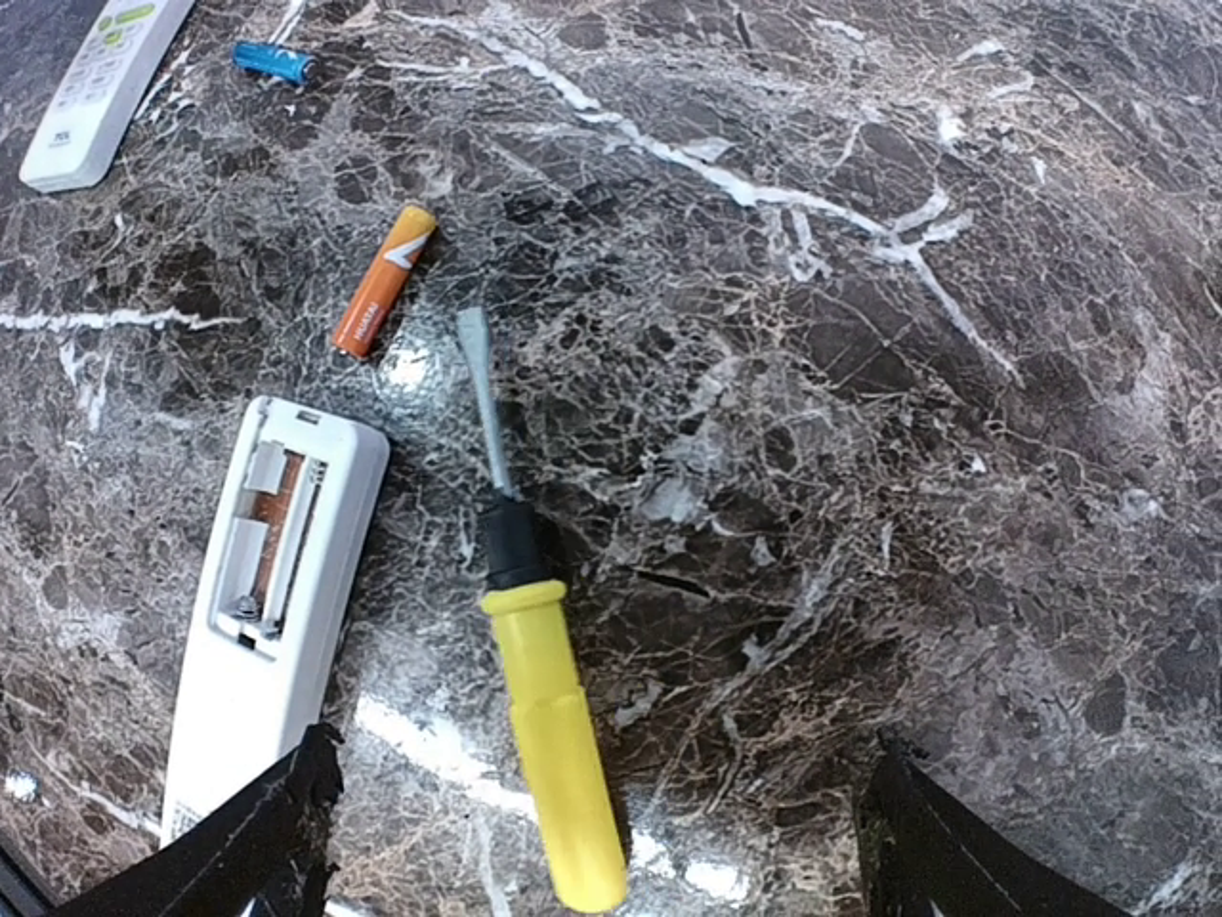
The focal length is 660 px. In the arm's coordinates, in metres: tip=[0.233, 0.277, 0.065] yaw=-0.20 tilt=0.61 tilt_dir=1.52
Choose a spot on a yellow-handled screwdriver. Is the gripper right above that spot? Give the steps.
Yellow-handled screwdriver: at (548, 715)
Spot straight below the gripper: (620, 714)
Error right in the image ≈ -0.014 m
Error up in the image ≈ 0.003 m
Image right, in the arm's axes = (cos(yaw), sin(yaw)) = (cos(-0.20), sin(-0.20)) = (0.980, -0.199)
Image up, in the arm's axes = (-sin(yaw), cos(yaw)) = (0.199, 0.980)
Move = error right × image right + error up × image up = -0.014 × (0.980, -0.199) + 0.003 × (0.199, 0.980) = (-0.013, 0.006) m
New position = tip + move = (0.233, 0.277) + (-0.013, 0.006) = (0.220, 0.283) m
Length of the move = √((-0.013)² + 0.006²) = 0.014 m
Lined up (within 0.02 m)? 0.014 < 0.02, so yes
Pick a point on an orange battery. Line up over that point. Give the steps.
Orange battery: at (375, 297)
Spot straight below the gripper: (620, 714)
Error right in the image ≈ -0.061 m
Error up in the image ≈ 0.104 m
Image right, in the arm's axes = (cos(yaw), sin(yaw)) = (cos(-0.20), sin(-0.20)) = (0.980, -0.199)
Image up, in the arm's axes = (-sin(yaw), cos(yaw)) = (0.199, 0.980)
Move = error right × image right + error up × image up = -0.061 × (0.980, -0.199) + 0.104 × (0.199, 0.980) = (-0.039, 0.114) m
New position = tip + move = (0.233, 0.277) + (-0.039, 0.114) = (0.194, 0.391) m
Length of the move = √((-0.039)² + 0.114²) = 0.120 m
Lined up before moving (within 0.02 m)? 0.120 ≥ 0.02, so no
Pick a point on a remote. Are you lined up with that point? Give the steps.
Remote: at (86, 119)
Spot straight below the gripper: (620, 714)
Error right in the image ≈ -0.208 m
Error up in the image ≈ 0.203 m
Image right, in the arm's axes = (cos(yaw), sin(yaw)) = (cos(-0.20), sin(-0.20)) = (0.980, -0.199)
Image up, in the arm's axes = (-sin(yaw), cos(yaw)) = (0.199, 0.980)
Move = error right × image right + error up × image up = -0.208 × (0.980, -0.199) + 0.203 × (0.199, 0.980) = (-0.163, 0.240) m
New position = tip + move = (0.233, 0.277) + (-0.163, 0.240) = (0.070, 0.517) m
Length of the move = √((-0.163)² + 0.240²) = 0.290 m
Lined up (within 0.02 m)? 0.290 ≥ 0.02, so no
